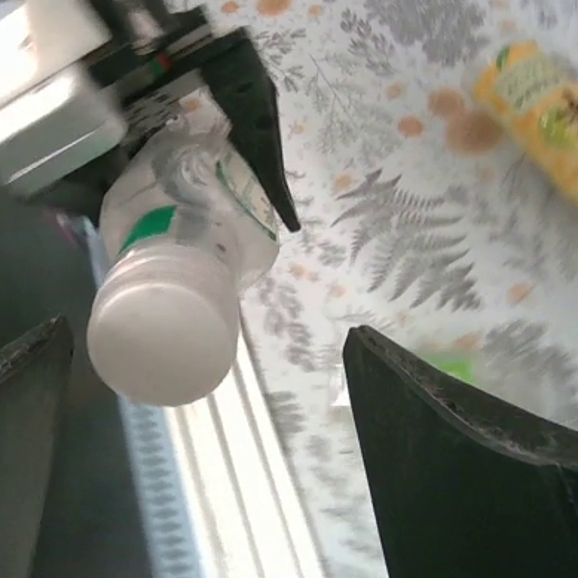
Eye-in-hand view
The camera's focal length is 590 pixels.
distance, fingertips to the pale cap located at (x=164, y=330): 1.1 centimeters
